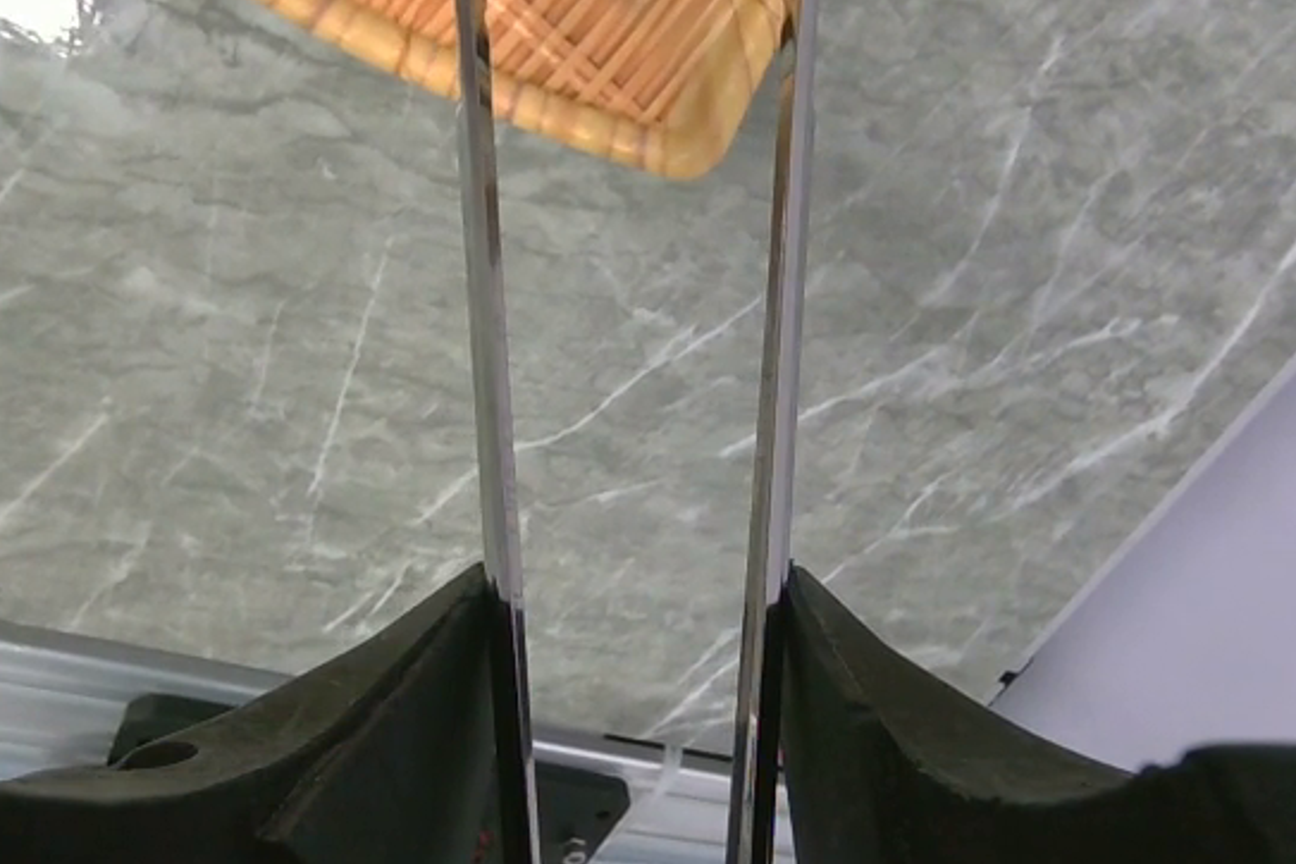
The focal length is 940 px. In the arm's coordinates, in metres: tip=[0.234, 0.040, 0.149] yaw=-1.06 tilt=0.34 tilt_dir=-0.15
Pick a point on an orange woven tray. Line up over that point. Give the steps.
Orange woven tray: at (633, 44)
Where the gripper would land: (547, 249)
Offset right in the image ~ 0.021 m
Offset up in the image ~ 0.058 m
Image right, in the arm's axes = (cos(yaw), sin(yaw)) = (cos(-1.06), sin(-1.06)) = (0.489, -0.872)
Image up, in the arm's axes = (-sin(yaw), cos(yaw)) = (0.872, 0.489)
Move = offset right * image right + offset up * image up = 0.021 * (0.489, -0.872) + 0.058 * (0.872, 0.489) = (0.061, 0.010) m
Goal = tip + move = (0.234, 0.040) + (0.061, 0.010) = (0.295, 0.050) m
Length of the move = sqrt(0.061**2 + 0.010**2) = 0.062 m
Already lined up (within 0.02 m)? 0.062 >= 0.02, so no
